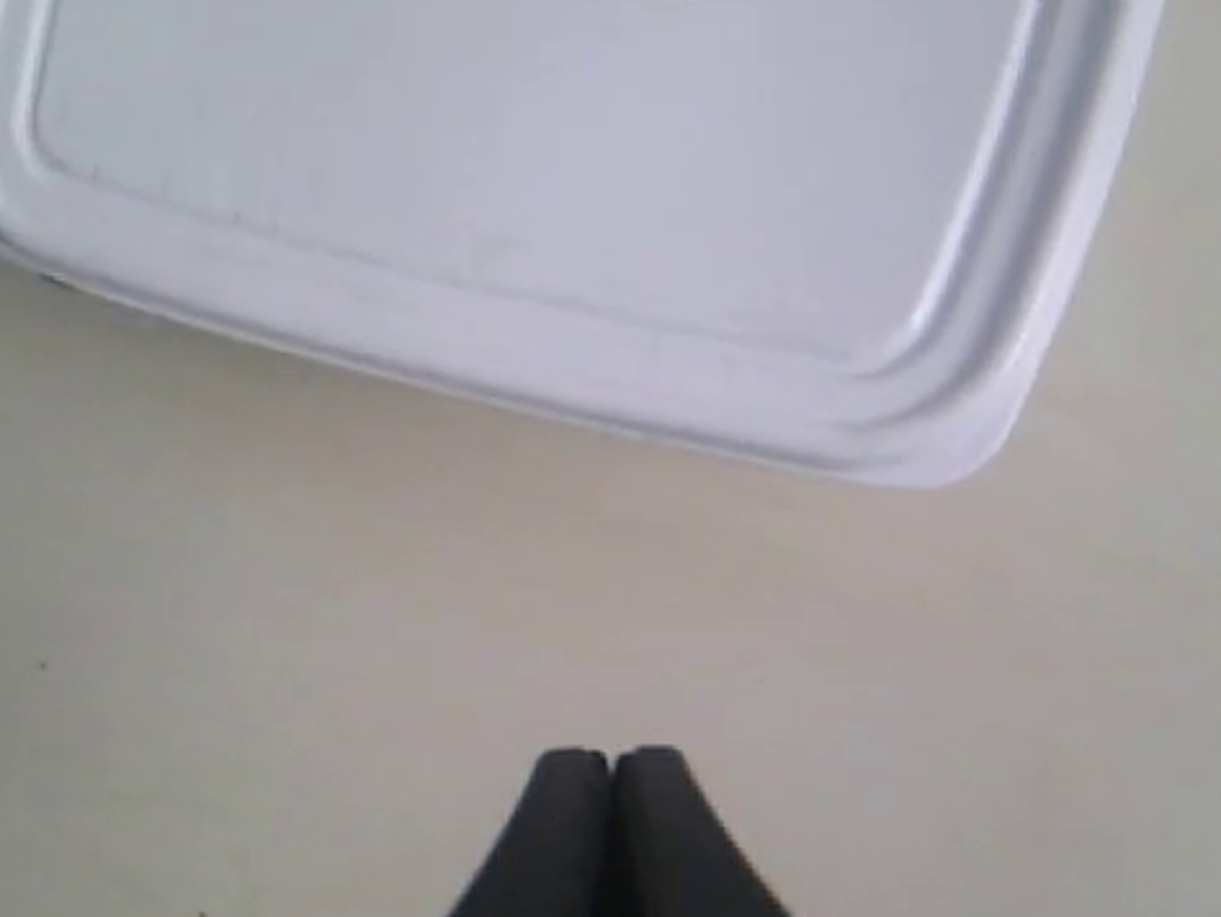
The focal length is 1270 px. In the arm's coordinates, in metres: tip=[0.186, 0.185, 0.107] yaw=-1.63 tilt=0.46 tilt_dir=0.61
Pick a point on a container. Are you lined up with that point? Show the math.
Container: at (552, 153)
Spot straight below the gripper: (789, 665)
Offset right in the image: about -0.034 m
Offset up in the image: about 0.088 m
Image right, in the arm's axes = (cos(yaw), sin(yaw)) = (cos(-1.63), sin(-1.63)) = (-0.059, -0.998)
Image up, in the arm's axes = (-sin(yaw), cos(yaw)) = (0.998, -0.059)
Move = offset right * image right + offset up * image up = -0.034 * (-0.059, -0.998) + 0.088 * (0.998, -0.059) = (0.090, 0.029) m
New position = tip + move = (0.186, 0.185) + (0.090, 0.029) = (0.276, 0.214) m
Length of the move = sqrt(0.090^2 + 0.029^2) = 0.095 m
Lined up (within 0.02 m)? 0.095 >= 0.02, so no
